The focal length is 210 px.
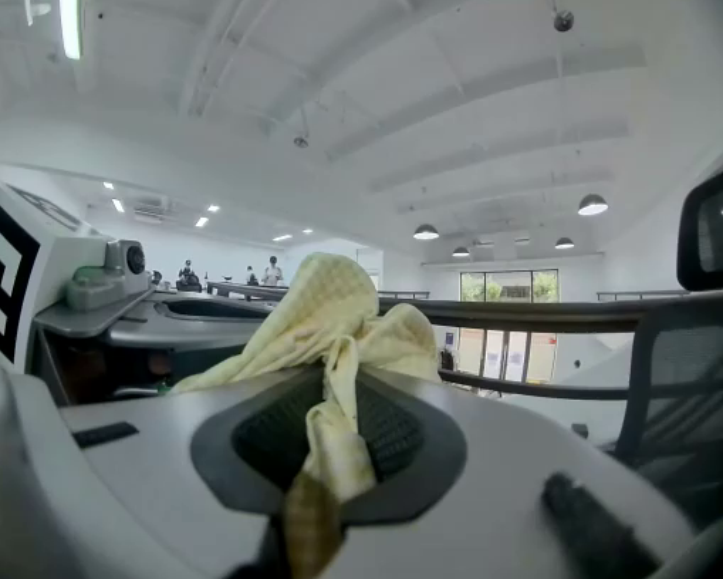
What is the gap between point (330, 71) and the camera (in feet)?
5.793

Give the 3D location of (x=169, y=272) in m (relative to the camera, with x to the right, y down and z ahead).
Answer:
(-4.872, -0.283, 4.173)

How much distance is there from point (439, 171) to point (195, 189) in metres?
4.434

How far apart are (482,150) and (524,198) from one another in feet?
6.064

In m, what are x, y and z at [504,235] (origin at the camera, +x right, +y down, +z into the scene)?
(4.070, -1.391, 5.366)

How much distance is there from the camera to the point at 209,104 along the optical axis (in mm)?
1757

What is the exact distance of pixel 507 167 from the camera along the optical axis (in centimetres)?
346.0

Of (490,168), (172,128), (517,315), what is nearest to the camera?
(517,315)

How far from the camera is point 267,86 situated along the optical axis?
1.874 m

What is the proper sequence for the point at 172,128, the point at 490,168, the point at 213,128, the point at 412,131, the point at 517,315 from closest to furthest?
the point at 517,315
the point at 172,128
the point at 213,128
the point at 412,131
the point at 490,168

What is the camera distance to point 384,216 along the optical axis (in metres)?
5.667

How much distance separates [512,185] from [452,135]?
2.028 meters

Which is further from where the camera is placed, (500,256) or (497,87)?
(500,256)

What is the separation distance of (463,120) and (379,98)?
1416mm

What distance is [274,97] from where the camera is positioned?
6.888 feet

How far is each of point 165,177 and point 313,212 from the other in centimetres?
269.9

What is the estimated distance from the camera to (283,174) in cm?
335.7

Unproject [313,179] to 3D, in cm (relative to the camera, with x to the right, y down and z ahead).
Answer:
(-95.5, -221.6, 386.7)

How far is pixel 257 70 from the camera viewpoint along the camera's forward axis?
1583mm

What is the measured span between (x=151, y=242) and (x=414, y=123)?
638.8 cm

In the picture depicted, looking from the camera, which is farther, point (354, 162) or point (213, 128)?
point (354, 162)

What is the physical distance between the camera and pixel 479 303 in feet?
1.963

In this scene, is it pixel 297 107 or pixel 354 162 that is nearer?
pixel 297 107
